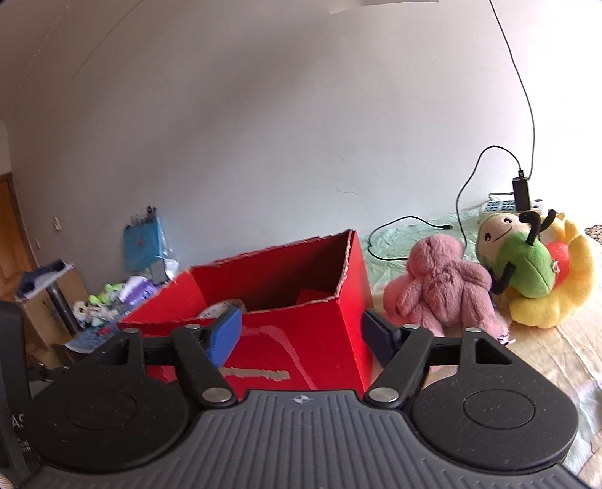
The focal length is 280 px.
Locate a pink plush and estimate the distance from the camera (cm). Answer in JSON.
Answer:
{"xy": [443, 290], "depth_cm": 24.4}

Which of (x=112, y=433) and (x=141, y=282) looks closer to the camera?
(x=112, y=433)

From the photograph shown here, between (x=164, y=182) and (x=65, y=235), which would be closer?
(x=164, y=182)

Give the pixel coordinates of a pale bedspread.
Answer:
[561,350]

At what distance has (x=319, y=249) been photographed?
0.398 meters

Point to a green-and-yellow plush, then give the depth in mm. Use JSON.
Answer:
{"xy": [538, 278], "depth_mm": 201}

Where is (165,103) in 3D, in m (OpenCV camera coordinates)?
(-0.469, -0.486, 0.814)

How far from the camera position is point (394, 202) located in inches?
28.70

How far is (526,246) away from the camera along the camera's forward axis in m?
0.216

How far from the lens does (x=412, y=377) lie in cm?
6.2

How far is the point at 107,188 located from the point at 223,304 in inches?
38.60

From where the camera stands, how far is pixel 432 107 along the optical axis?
0.612 meters

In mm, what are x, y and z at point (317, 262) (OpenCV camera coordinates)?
(24, 26, 405)

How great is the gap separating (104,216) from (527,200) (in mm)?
1514

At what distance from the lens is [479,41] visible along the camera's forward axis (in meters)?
0.493

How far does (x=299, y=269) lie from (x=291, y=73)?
57.2 cm

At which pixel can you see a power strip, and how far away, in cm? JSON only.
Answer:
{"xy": [504, 205], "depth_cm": 51.6}

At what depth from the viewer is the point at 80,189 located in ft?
3.591

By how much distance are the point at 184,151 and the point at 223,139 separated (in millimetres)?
161

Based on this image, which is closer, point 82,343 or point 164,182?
point 82,343

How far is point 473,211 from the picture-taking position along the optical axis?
644 mm

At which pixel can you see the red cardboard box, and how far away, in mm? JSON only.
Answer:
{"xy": [302, 339], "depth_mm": 227}
